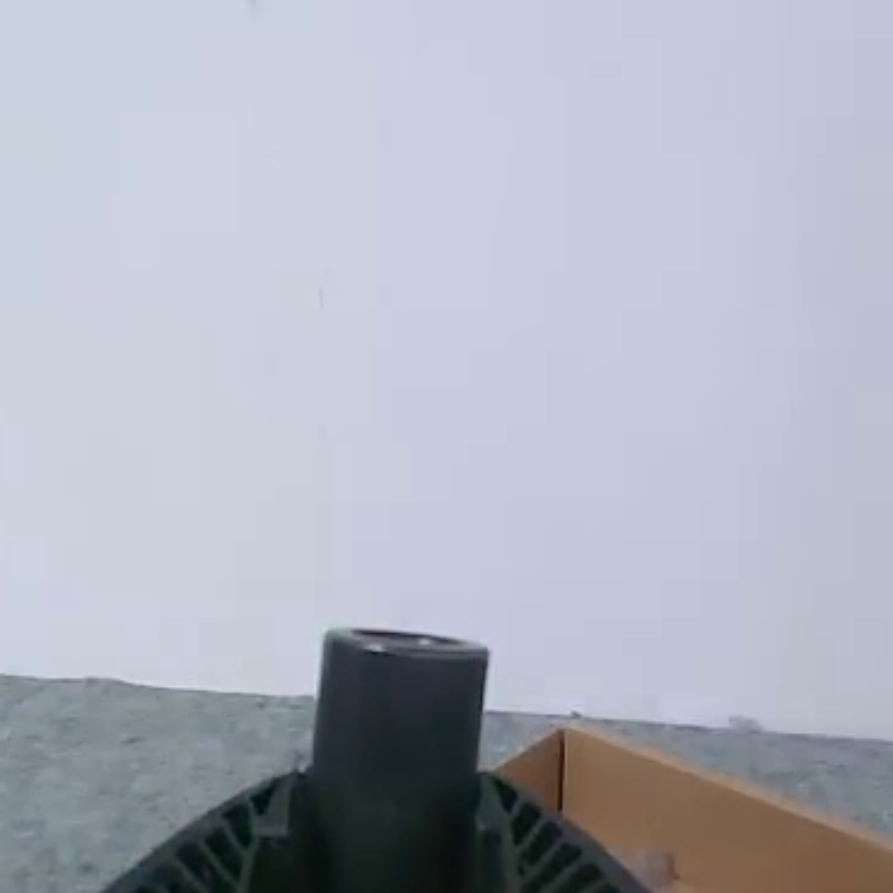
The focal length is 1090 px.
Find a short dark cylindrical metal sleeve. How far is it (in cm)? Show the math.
Location: (389, 783)
Edges: (305, 793), (473, 815)
Apparent size = √((473 - 305)² + (815 - 793)²) = 169 px
Real size ≈ 1.9 cm
Depth = focal length · real size / apparent size = 1090 · 1.9 / 169 = 12.3 cm
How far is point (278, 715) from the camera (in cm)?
46.5
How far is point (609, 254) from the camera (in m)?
0.38
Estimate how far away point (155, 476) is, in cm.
46.8
